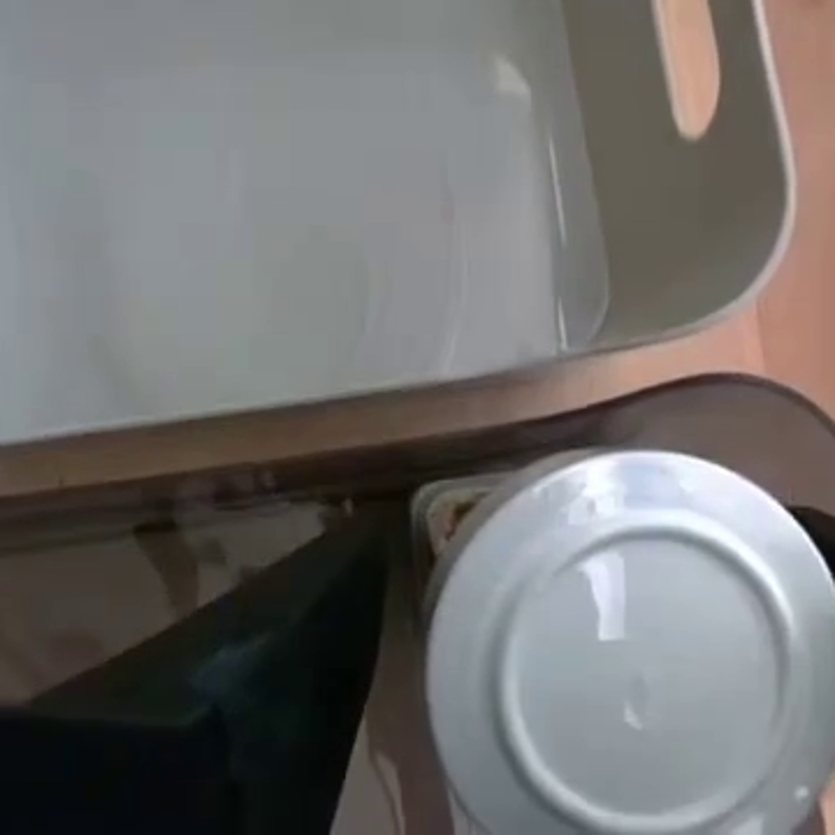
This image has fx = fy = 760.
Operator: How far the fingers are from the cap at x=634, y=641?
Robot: 34 mm
